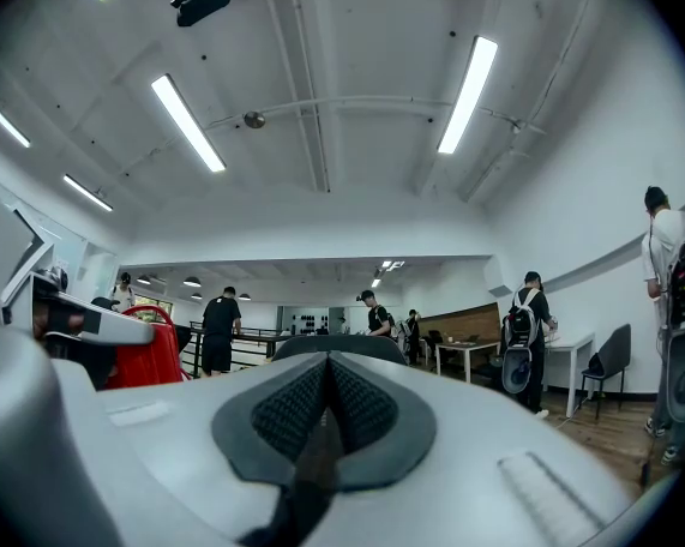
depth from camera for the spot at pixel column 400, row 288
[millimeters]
about 5513 mm

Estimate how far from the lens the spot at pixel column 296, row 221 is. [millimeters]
about 2705 mm

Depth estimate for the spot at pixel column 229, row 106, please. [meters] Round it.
about 1.45 m

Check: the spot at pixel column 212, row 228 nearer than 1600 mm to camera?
no

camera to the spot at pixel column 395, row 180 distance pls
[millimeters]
about 2784 mm

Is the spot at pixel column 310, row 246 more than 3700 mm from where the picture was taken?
no

